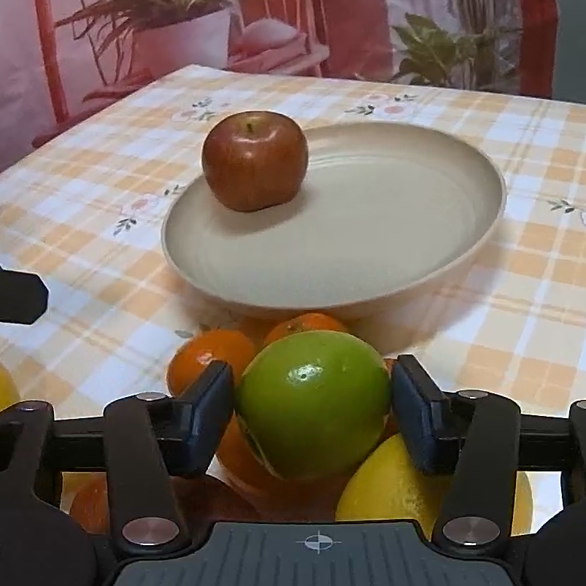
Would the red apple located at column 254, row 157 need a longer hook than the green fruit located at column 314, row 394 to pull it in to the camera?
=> Yes.
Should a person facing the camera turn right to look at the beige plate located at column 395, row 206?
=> No.
